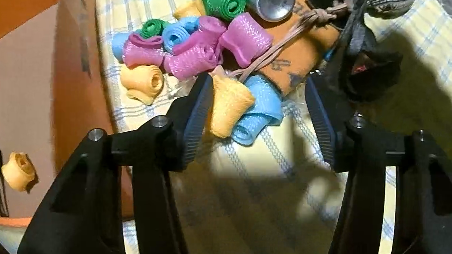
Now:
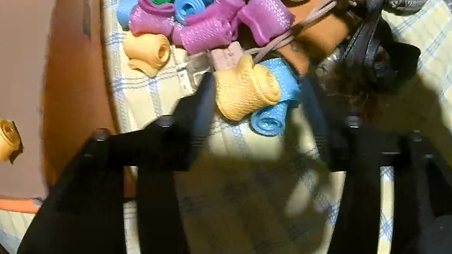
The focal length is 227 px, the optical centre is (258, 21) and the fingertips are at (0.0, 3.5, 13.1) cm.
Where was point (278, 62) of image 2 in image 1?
[261, 81]
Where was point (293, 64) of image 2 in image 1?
[276, 82]
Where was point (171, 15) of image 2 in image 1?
[160, 47]
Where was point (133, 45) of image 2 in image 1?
[129, 76]
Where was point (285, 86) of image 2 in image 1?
[269, 105]
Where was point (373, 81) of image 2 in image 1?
[355, 93]
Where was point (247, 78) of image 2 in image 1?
[233, 95]
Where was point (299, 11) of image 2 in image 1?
[277, 31]
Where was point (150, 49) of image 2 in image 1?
[144, 80]
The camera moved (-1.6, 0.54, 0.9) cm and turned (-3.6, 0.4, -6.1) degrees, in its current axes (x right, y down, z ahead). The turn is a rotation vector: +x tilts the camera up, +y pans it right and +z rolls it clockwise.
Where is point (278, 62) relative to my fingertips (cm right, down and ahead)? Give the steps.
Same point in image 1: (261, 81)
Lens distortion: small
With the camera's turn undone = (261, 81) rotated by (3.6, -0.4, 6.1) degrees = (254, 66)
Disparity in x = 254 − 278 = -24 px
Pixels from centre = 254 − 258 = -4 px
Depth = (focal length × move right − pixels from centre × move ahead) / disparity = (227 × (-1.6) − (-4) × 0.9) / (-24) = (-363.2 − (-3.6)) / (-24) = -359.6 / (-24) = 15.0 cm
Right of the camera = (x − centre x) × depth / focal length = (278 − 258) × 15.0 / 227 = 1.3 cm
Down from the camera = (y − centre y) × depth / focal length = (62 − 21) × 15.0 / 227 = 2.7 cm
Offset = (right, down, depth) − fingertips = (1.3, 2.7, 15.0) − (0.0, 3.5, 13.1) = (1.3, -0.8, 1.9) cm
Is that point where the fingertips would close? no
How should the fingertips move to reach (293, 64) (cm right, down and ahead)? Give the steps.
Same point in image 1: (276, 82)
Lens distortion: small
With the camera's turn undone = (276, 82) rotated by (3.6, -0.4, 6.1) degrees = (268, 68)
Disparity in x = 268 − 293 = -25 px
Pixels from centre = 268 − 258 = 10 px
Depth = (focal length × move right − pixels from centre × move ahead) / disparity = (227 × (-1.6) − 10 × 0.9) / (-25) = (-363.2 − 9) / (-25) = -372.2 / (-25) = 14.9 cm
Right of the camera = (x − centre x) × depth / focal length = (293 − 258) × 14.9 / 227 = 2.3 cm
Down from the camera = (y − centre y) × depth / focal length = (64 − 21) × 14.9 / 227 = 2.8 cm
Offset = (right, down, depth) − fingertips = (2.3, 2.8, 14.9) − (0.0, 3.5, 13.1) = (2.3, -0.7, 1.8) cm
Is that point where the fingertips would close? no
